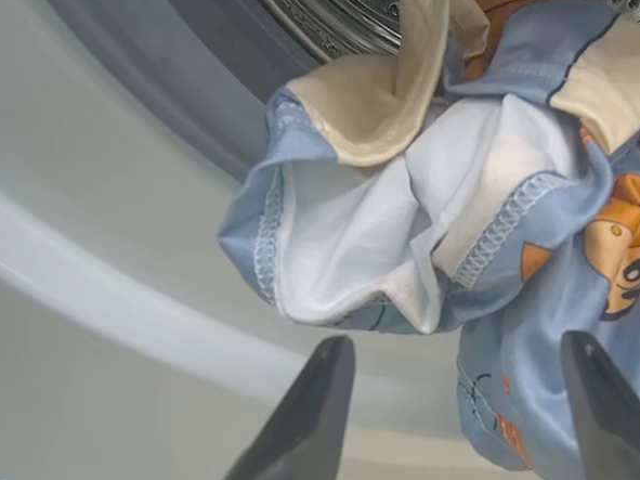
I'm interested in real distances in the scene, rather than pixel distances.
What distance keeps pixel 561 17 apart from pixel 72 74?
146 millimetres

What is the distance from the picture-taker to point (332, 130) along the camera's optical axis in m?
0.150

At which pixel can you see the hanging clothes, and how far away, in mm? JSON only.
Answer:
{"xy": [622, 245], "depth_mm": 121}

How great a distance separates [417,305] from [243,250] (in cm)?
4.8

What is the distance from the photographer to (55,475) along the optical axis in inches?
11.70

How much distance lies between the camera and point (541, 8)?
15.6cm

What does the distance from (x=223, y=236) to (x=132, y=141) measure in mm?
58

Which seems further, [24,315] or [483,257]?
[24,315]

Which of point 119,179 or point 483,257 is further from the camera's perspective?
point 119,179

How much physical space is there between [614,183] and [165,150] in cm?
13.9

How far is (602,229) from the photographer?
0.121m

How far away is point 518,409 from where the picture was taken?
12.4 cm

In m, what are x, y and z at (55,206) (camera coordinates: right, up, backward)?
(-0.085, 0.011, -0.196)

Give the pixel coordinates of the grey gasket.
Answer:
[113, 50]

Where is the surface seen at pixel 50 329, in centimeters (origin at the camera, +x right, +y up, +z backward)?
(-9.7, -3.3, -21.9)

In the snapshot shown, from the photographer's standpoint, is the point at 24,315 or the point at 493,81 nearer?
the point at 493,81

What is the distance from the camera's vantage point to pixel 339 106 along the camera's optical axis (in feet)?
0.510

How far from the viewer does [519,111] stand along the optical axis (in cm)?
13.3

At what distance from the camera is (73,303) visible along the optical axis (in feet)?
0.677
